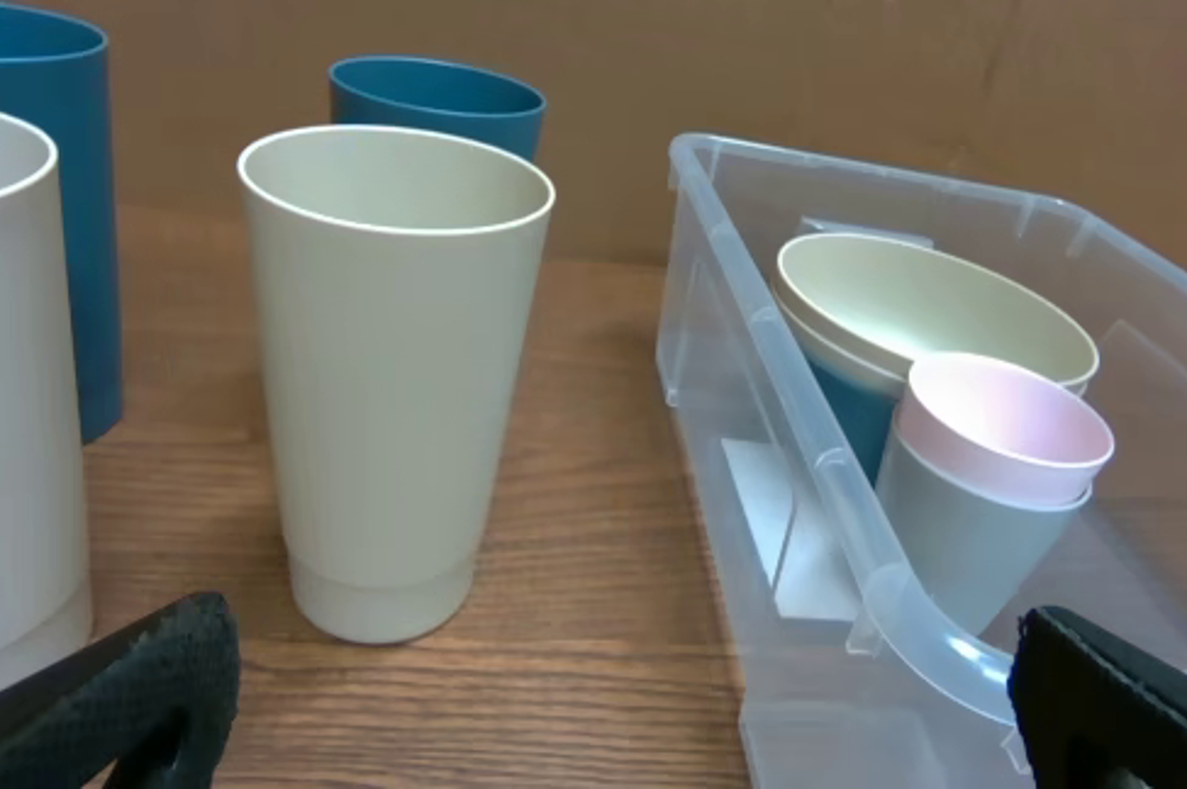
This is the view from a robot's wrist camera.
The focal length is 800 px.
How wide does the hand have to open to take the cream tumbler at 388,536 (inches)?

~2.9in

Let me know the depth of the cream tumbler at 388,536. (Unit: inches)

~10.0in

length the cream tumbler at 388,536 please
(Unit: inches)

~6.9in

